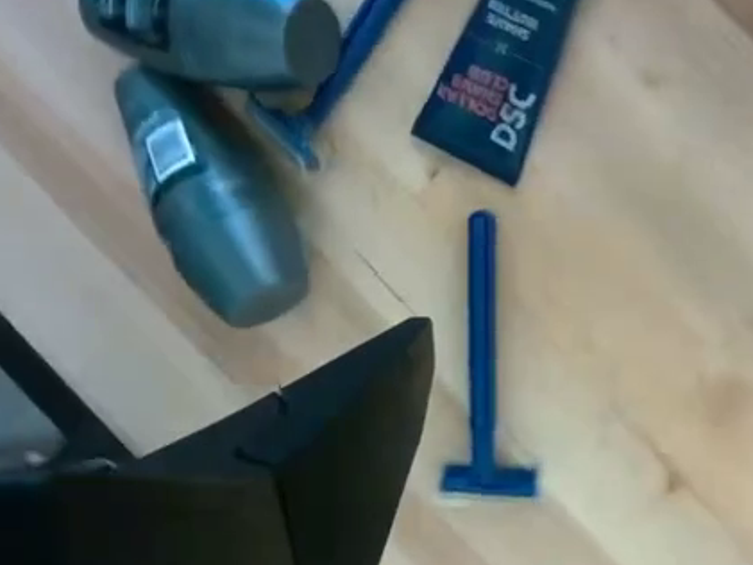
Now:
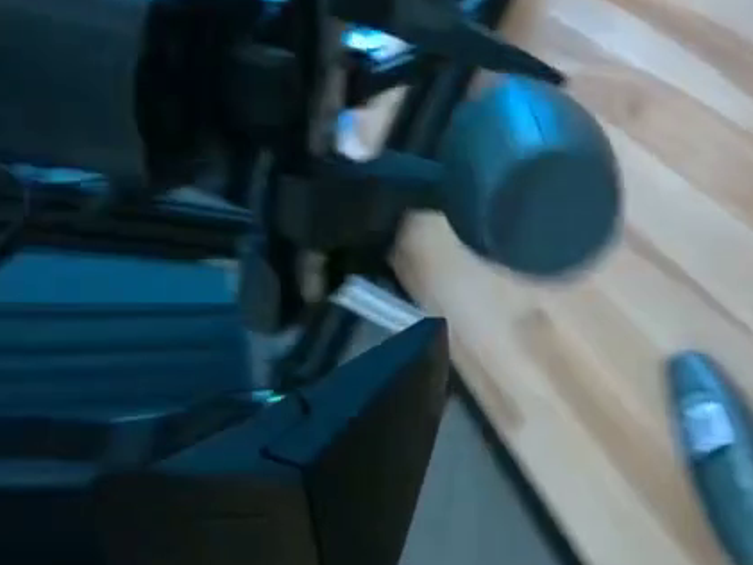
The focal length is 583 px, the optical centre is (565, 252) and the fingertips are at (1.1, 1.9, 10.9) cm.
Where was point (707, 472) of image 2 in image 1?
[164, 206]
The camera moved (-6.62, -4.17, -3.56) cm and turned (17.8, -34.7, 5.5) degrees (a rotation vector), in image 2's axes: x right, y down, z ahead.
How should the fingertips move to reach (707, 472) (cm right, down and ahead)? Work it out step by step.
In image 1: (164, 206)
Lens distortion: small
Without the rotation = (164, 206) rotated by (-17.8, 34.7, -5.5) degrees = (570, 404)
Parallax in x = 570 - 707 = -137 px
Pixels from centre = 570 - 565 = 5 px
Depth = (focal length * move right - pixels from centre * move ahead) / parallax = (583 * (-6.62) - 5 * (-3.56)) / (-137) = (-3859.46 - (-17.8)) / (-137) = -3841.66 / (-137) = 28.0 cm
Right of the camera = (x - centre x) * depth / focal length = (707 - 565) * 28.0 / 583 = 6.8 cm
Down from the camera = (y - centre y) * depth / focal length = (472 - 252) * 28.0 / 583 = 10.6 cm
From the fingertips = (right, down, depth) - fingertips = (6.8, 10.6, 28.0) - (1.1, 1.9, 10.9) = (5.7, 8.7, 17.1) cm
Between the fingers? no
